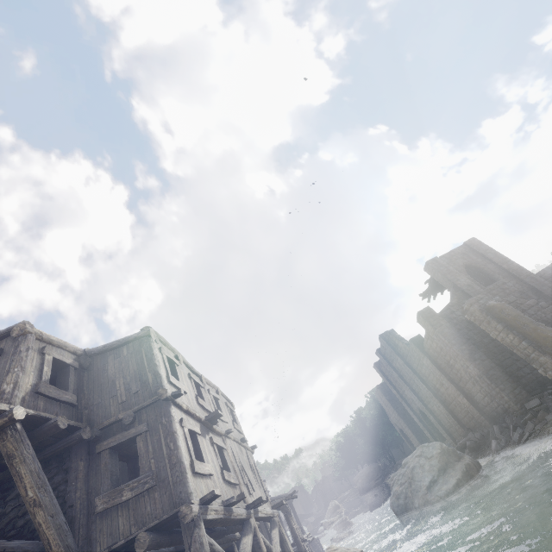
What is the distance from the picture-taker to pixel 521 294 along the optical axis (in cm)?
2350

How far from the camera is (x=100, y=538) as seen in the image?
5945mm

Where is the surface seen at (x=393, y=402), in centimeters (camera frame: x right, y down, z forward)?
(1817, 1950, 4259)

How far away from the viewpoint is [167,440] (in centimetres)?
703

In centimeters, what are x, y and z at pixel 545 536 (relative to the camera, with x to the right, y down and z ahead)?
(836, 809, 856)

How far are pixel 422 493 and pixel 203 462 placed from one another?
1824 centimetres

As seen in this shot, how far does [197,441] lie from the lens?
841 centimetres

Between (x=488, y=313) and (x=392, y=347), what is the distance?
15997 mm

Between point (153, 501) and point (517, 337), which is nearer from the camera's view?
point (153, 501)

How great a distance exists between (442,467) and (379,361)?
76.0 ft

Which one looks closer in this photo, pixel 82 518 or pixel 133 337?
pixel 82 518

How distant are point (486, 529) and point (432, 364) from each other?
50.7 ft

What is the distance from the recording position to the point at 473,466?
17359mm

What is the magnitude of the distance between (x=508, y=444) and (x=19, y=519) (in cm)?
2573

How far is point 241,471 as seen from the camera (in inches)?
433

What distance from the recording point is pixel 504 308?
17.0m

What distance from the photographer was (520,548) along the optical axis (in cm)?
885

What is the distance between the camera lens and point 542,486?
11.8 metres

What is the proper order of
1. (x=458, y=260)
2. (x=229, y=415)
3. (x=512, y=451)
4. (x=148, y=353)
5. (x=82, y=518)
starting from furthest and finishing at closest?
1. (x=458, y=260)
2. (x=512, y=451)
3. (x=229, y=415)
4. (x=148, y=353)
5. (x=82, y=518)

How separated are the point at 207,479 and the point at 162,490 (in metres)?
1.63

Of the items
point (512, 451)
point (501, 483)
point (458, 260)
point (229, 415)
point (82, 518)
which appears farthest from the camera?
point (458, 260)

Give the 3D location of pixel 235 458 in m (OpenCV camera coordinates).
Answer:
(-1.66, 7.38, 11.17)

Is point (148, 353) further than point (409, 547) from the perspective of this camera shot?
No
